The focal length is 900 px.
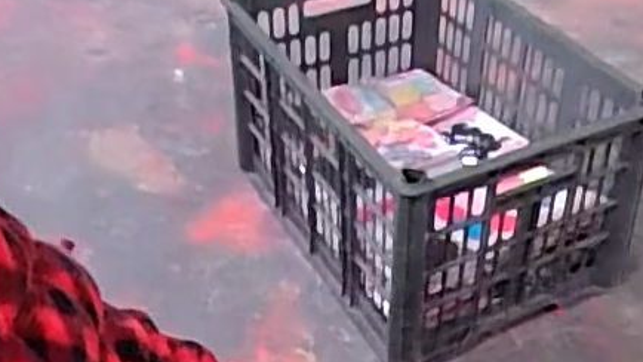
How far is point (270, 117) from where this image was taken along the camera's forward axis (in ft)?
4.056

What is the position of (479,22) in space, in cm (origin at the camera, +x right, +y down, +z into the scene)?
(21.3, -21.3, 120.1)

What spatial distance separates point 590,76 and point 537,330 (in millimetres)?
312

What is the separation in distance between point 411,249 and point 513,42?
365 mm

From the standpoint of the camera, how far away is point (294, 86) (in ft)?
3.688

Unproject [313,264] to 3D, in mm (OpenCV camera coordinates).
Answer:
(-10, 110, 1189)

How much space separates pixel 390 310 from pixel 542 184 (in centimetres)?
23.0

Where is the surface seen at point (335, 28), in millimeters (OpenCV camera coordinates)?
(23, -234, 1384)

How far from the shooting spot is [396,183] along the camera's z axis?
87.7cm

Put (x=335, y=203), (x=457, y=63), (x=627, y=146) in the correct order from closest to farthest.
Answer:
(x=627, y=146), (x=335, y=203), (x=457, y=63)

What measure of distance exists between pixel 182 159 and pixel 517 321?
0.632 metres

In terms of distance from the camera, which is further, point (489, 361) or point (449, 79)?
point (449, 79)

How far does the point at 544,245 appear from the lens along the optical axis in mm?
1035

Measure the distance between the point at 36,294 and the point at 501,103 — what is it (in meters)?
1.051

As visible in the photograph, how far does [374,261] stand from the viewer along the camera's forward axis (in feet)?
3.400

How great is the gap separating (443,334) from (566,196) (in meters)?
0.214

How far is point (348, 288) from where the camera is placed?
3.632 ft

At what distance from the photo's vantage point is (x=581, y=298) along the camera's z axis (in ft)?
3.637

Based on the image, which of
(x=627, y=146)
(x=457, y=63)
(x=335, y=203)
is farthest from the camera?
(x=457, y=63)

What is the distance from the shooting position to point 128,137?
4.815ft

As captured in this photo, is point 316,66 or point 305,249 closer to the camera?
point 305,249

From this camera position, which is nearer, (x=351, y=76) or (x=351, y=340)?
(x=351, y=340)

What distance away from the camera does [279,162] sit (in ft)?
4.099
